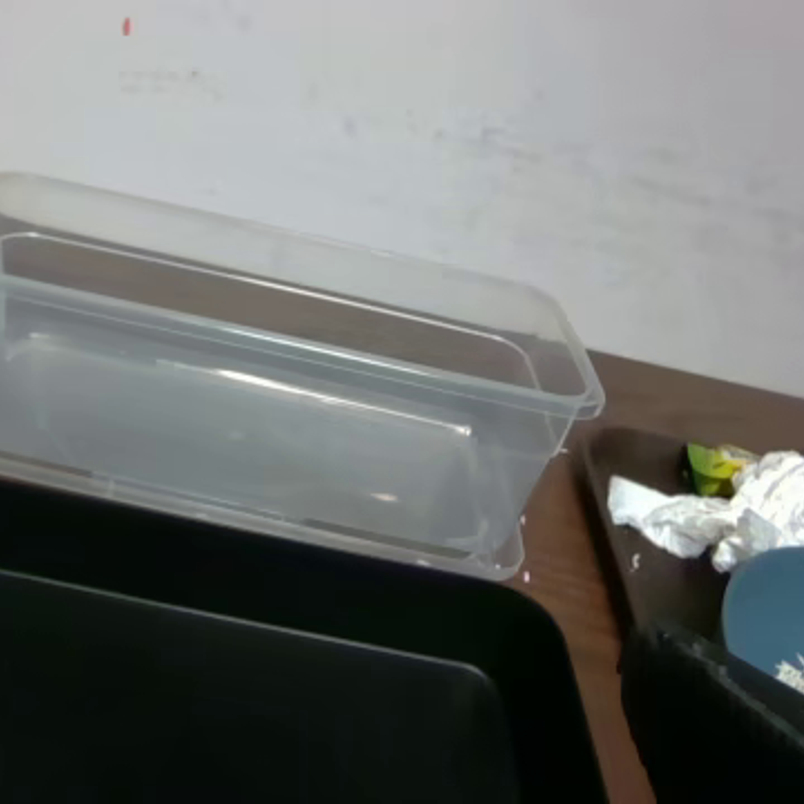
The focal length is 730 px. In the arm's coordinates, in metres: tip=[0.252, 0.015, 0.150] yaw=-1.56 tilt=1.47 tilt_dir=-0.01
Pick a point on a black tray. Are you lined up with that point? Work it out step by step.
Black tray: pixel (233, 666)
Spot straight below the gripper: below the image
Gap right in the image ≈ 0.006 m
Gap up in the image ≈ 0.121 m
Image right, in the arm's axes = (cos(yaw), sin(yaw)) = (cos(-1.56), sin(-1.56)) = (0.011, -1.000)
Image up, in the arm's axes = (-sin(yaw), cos(yaw)) = (1.000, 0.011)
Move = gap right * image right + gap up * image up = 0.006 * (0.011, -1.000) + 0.121 * (1.000, 0.011) = (0.121, -0.005) m
Target = tip + move = (0.252, 0.015) + (0.121, -0.005) = (0.373, 0.010) m
Distance to move = sqrt(0.121^2 + (-0.005)^2) = 0.121 m
Lined up (within 0.02 m)? 0.121 >= 0.02, so no
